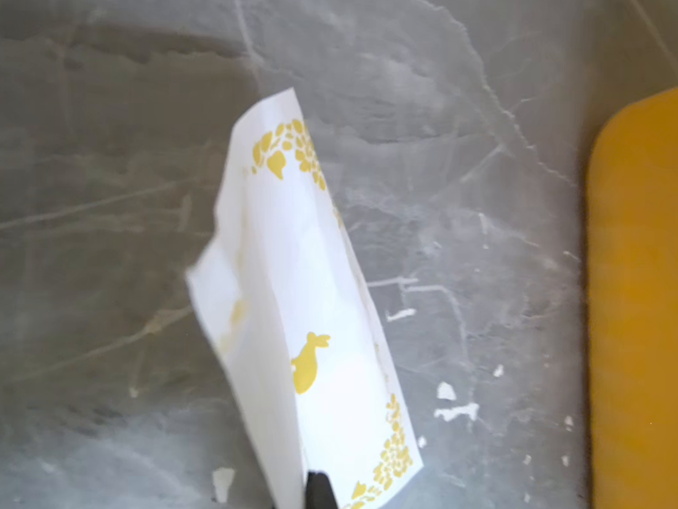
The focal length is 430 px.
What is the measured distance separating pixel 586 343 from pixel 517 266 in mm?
61

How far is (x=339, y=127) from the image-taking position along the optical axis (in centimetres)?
15.6

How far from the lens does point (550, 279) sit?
8.43 inches

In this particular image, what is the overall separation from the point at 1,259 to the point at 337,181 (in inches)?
4.10

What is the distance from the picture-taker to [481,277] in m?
0.19

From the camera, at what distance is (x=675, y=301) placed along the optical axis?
18.4 centimetres

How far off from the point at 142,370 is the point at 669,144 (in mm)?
212

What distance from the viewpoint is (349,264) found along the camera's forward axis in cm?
15.6

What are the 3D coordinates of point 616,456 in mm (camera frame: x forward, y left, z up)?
(209, -124, -85)

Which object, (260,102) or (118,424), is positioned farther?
(260,102)

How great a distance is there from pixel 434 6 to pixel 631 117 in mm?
104

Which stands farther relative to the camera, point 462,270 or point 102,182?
point 462,270

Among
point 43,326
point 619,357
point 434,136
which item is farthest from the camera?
point 619,357

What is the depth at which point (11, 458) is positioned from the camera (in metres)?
0.11

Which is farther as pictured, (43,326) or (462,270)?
(462,270)

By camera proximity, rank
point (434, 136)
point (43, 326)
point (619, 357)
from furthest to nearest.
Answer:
point (619, 357)
point (434, 136)
point (43, 326)

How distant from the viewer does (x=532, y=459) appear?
0.21 m

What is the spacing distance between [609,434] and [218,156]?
0.679ft

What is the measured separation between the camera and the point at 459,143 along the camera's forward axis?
186 millimetres

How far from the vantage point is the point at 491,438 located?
195 millimetres

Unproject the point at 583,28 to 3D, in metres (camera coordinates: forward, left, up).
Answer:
(0.226, -0.119, 0.104)

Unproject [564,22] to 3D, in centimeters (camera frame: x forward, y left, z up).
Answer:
(21.9, -10.7, 10.5)

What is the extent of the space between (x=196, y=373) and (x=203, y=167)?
0.197 feet
